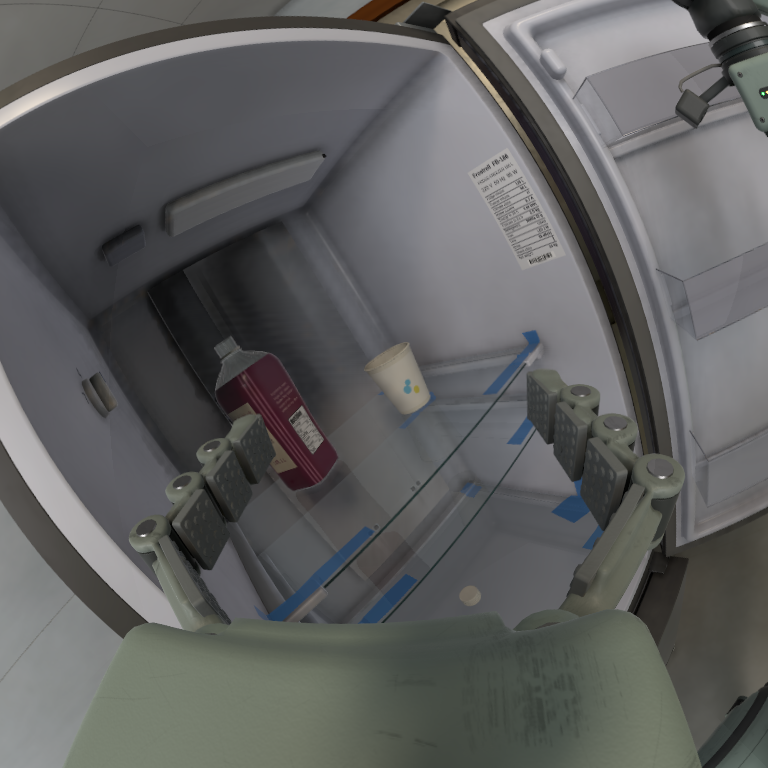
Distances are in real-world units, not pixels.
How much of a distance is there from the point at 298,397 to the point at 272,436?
0.066 m

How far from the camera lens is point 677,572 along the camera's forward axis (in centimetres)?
46.2

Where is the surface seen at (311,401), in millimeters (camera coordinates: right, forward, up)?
(-128, 612, -31)

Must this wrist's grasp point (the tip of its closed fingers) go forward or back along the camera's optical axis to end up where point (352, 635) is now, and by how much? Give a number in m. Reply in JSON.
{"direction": "back", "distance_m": 0.107}

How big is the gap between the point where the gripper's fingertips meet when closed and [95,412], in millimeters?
249

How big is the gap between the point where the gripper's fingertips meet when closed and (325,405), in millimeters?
490

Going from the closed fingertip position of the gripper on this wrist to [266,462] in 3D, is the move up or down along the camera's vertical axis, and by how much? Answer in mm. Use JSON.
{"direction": "down", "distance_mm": 21}

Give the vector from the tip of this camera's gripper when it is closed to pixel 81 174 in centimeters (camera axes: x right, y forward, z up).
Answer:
(-24.2, 1.7, 17.9)

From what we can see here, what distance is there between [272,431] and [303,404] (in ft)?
0.208

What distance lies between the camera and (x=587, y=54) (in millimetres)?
231

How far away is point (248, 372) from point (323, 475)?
0.167 m

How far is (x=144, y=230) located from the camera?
0.322 m

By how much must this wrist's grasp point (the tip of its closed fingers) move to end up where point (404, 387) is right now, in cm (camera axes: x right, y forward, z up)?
(2.5, 33.9, 0.9)

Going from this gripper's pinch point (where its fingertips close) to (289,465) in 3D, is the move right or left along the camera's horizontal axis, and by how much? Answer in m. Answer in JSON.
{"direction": "left", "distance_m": 0.129}

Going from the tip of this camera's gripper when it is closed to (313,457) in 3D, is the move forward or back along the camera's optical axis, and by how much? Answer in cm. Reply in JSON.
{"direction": "forward", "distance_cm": 29.9}

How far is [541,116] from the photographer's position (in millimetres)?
289

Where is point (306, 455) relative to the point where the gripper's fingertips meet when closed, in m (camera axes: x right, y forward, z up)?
(-0.105, 0.292, -0.079)

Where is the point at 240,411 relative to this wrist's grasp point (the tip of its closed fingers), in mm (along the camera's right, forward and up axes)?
(-186, 269, -21)

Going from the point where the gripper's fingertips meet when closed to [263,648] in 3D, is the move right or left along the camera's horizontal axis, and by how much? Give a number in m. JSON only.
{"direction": "left", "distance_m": 0.021}

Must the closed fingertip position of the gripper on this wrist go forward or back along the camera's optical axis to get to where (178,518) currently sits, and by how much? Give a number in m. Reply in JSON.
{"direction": "back", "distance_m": 0.061}
